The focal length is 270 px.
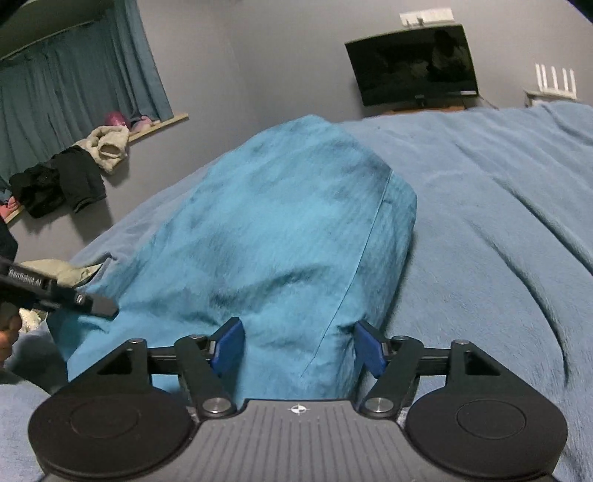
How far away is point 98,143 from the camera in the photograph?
1.41 meters

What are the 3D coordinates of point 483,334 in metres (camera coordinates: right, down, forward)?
(0.136, 0.053, 0.158)

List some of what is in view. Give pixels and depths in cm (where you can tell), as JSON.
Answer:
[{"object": "dark screen", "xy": [411, 66], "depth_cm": 130.2}, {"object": "beige cloth", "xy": [63, 270]}, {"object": "bedspread", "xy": [500, 230], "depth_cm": 22.1}]

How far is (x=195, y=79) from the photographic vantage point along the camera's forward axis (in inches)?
73.99

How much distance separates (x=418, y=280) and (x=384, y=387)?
181mm

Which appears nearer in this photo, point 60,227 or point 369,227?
point 369,227

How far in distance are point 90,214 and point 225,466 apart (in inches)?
75.98

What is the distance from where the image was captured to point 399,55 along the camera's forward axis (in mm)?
1300

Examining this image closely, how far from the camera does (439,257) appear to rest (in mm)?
232

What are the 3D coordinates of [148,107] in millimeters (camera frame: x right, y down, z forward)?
(-1105, -1179, 1668)

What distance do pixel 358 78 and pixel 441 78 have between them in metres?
0.57

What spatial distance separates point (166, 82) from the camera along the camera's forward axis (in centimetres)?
170.7

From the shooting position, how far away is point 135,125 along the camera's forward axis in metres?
1.64

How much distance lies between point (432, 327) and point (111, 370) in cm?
19.6

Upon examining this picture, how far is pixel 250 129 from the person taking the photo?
7.734 ft

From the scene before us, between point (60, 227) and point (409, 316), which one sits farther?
point (60, 227)

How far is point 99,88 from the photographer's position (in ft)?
4.54

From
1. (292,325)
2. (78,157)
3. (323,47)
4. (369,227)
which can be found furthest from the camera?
(323,47)
